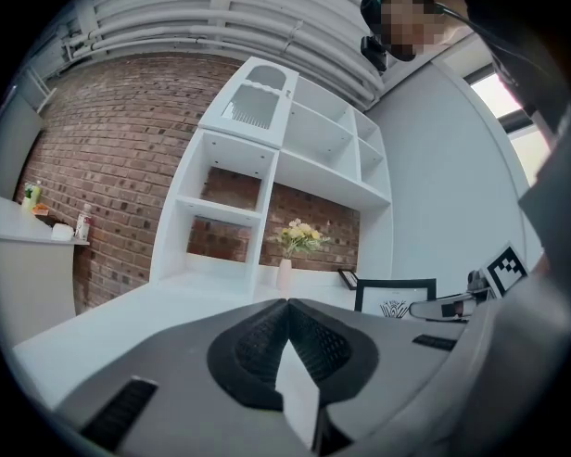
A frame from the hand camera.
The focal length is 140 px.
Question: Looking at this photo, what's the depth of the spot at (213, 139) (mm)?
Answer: 399 mm

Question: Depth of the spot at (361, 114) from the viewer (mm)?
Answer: 724 mm

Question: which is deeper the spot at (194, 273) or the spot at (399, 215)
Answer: the spot at (399, 215)

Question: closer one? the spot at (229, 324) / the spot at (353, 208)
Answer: the spot at (229, 324)

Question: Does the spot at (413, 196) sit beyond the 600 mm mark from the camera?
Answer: yes

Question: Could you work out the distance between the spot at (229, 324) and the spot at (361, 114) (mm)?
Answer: 1202 mm

